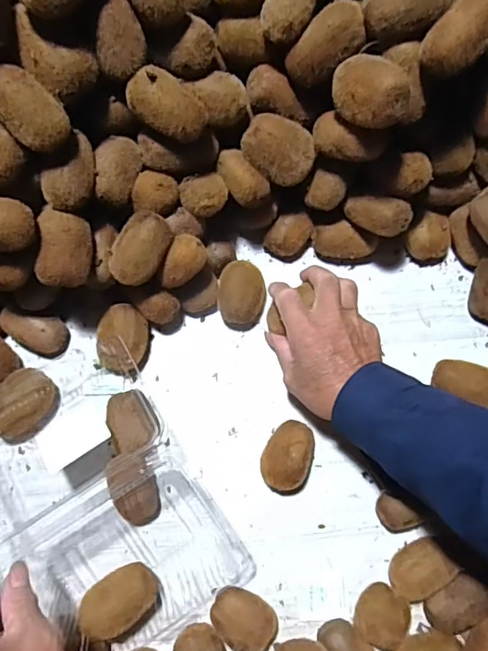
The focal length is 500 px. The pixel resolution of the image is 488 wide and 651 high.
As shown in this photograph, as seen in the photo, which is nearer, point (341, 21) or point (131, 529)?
point (341, 21)

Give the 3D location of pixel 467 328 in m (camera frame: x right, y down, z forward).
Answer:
(0.235, 0.003, 0.532)

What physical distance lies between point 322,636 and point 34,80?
1.676ft

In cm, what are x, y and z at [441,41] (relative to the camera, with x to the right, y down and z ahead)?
(14.6, -21.0, 37.4)

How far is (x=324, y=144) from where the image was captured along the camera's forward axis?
450mm

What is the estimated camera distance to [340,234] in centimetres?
52.0

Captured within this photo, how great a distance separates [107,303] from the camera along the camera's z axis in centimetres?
50.7

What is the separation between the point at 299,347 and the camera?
44.3cm

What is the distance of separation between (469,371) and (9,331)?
0.453m

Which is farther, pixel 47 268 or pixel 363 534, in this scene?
pixel 363 534

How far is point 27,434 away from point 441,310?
1.431 feet

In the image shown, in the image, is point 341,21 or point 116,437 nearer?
point 341,21

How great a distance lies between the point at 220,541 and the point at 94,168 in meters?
0.356

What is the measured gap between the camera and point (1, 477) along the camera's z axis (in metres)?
0.490

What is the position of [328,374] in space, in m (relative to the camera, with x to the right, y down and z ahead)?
(0.073, 0.042, 0.432)

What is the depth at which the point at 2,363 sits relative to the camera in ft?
1.592

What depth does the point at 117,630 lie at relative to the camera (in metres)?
0.420

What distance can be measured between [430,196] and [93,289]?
34.7 centimetres

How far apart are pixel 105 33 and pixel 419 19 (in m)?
0.241

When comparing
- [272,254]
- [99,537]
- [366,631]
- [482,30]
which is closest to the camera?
[482,30]

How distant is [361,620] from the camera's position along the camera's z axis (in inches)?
17.06

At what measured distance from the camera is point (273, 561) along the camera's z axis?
468 mm

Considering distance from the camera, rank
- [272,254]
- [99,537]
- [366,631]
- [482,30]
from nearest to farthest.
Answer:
[482,30] → [366,631] → [99,537] → [272,254]
